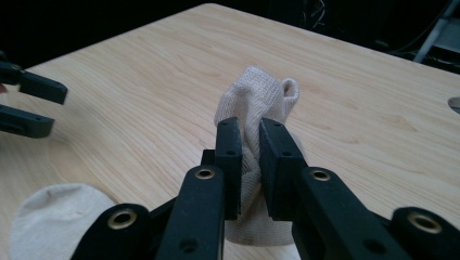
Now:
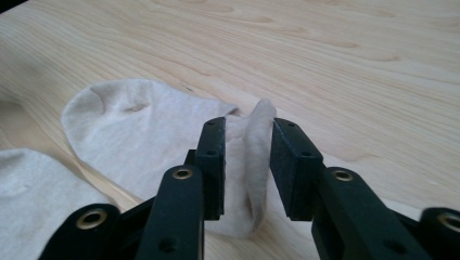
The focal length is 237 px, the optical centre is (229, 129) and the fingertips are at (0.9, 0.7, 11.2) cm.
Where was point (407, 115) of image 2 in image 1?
[360, 185]
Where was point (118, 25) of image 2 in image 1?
[149, 86]
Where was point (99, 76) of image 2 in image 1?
[133, 128]
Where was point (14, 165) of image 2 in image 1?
[70, 195]
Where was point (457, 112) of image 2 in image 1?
[392, 187]
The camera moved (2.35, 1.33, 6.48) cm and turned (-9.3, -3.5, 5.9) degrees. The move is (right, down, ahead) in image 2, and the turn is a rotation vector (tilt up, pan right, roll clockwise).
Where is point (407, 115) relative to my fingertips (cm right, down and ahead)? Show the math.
Same point in image 1: (360, 185)
Lens distortion: small
Corrected for the turn = (360, 185) rotated by (9.3, 3.5, -5.9) degrees = (380, 132)
Shift in x = 380 − 407 = -27 px
Pixels from centre = 380 − 229 = 151 px
Depth = (focal length × move right − pixels from centre × move ahead) / shift = (237 × 2.35 − 151 × 6.48) / (-27) = (556.95 − 978.48) / (-27) = -421.53 / (-27) = 15.6 cm
Right of the camera ≈ 11.9 cm
Down from the camera ≈ -1.0 cm
From the fingertips = (right, down, depth) − fingertips = (11.9, -1.0, 15.6) − (0.9, 0.7, 11.2) = (11.0, -1.7, 4.4) cm
If I closed now, would that point be between the fingertips? no
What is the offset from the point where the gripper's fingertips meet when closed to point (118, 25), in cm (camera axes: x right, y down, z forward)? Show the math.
Same point in image 1: (149, 86)
Lens distortion: small
Corrected for the turn = (149, 86) rotated by (9.3, 3.5, -5.9) degrees = (156, 54)
Shift in x = 156 − 118 = 38 px
Pixels from centre = 156 − 229 = -73 px
Depth = (focal length × move right − pixels from centre × move ahead) / shift = (237 × 2.35 − (-73) × 6.48) / 38 = (556.95 − (-473.04)) / 38 = 1029.99 / 38 = 27.1 cm
Right of the camera ≈ -12.8 cm
Down from the camera ≈ -12.1 cm
From the fingertips = (right, down, depth) − fingertips = (-12.8, -12.1, 27.1) − (0.9, 0.7, 11.2) = (-13.7, -12.8, 15.9) cm
If I closed now, would that point be between the fingertips? no
